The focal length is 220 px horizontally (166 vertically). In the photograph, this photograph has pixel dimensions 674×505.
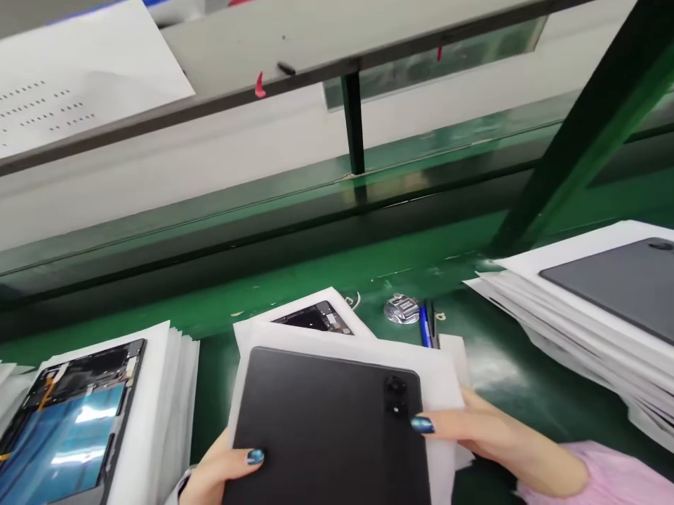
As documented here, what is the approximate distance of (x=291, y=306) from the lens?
37.9 centimetres

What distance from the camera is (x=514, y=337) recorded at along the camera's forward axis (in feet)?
1.277

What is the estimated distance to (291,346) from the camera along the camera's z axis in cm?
21.5

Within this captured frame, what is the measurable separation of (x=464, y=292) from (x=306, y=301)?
0.911ft

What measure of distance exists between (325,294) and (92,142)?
66.6cm

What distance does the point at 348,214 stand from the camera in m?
0.719

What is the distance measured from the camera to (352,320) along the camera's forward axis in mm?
356

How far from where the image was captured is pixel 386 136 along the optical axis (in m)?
1.453

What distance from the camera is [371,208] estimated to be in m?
0.715

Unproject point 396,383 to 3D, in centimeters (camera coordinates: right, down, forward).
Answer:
(4.6, 14.3, 19.3)

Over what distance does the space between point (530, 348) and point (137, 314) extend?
2.490 ft

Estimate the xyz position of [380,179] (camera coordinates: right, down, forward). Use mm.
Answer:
(176, -425, 1008)

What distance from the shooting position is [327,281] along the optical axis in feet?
1.559

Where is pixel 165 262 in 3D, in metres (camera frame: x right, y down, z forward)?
(-0.528, 0.042, 0.583)

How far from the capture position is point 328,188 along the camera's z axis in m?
0.867
